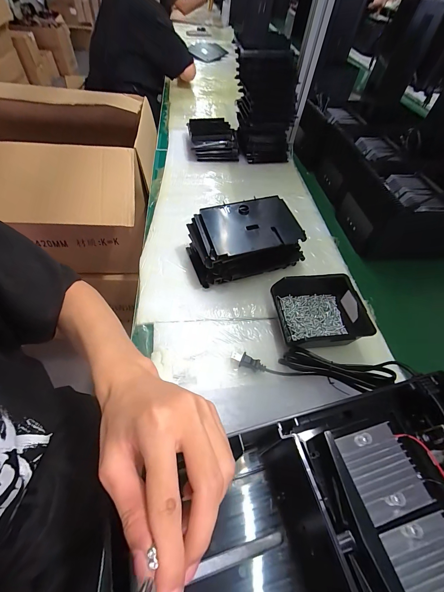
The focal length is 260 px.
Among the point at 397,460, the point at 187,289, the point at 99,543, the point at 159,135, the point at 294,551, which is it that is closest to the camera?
the point at 397,460

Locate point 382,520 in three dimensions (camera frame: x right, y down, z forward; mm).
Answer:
(132, 186, 217)

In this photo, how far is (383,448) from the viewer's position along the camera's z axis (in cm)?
25.0

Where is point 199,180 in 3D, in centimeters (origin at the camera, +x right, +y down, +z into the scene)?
(-6.2, -31.6, 71.8)

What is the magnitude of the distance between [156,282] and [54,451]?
0.970 feet

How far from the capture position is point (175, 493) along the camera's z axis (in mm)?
141

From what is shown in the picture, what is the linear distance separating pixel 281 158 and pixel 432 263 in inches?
19.36

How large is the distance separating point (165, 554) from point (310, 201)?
728mm

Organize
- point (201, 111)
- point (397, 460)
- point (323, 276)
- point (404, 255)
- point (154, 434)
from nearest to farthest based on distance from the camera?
point (154, 434)
point (397, 460)
point (323, 276)
point (404, 255)
point (201, 111)

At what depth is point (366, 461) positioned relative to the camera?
0.796ft

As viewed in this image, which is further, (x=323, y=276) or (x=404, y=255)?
(x=404, y=255)

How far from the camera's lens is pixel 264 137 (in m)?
0.760

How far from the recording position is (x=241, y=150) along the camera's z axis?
80.4 centimetres

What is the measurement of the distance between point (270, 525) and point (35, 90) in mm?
1168

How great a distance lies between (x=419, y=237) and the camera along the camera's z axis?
55.8cm

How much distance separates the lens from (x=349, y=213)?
2.068 feet

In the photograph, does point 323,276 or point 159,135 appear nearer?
point 323,276

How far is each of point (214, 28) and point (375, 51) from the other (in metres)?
1.227

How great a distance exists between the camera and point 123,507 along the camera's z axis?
0.482ft

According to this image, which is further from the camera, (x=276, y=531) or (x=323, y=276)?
(x=323, y=276)

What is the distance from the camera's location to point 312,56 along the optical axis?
64.3cm

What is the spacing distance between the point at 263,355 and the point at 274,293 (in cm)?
11.0

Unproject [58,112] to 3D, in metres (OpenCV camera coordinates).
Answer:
(-0.516, -0.577, 0.825)
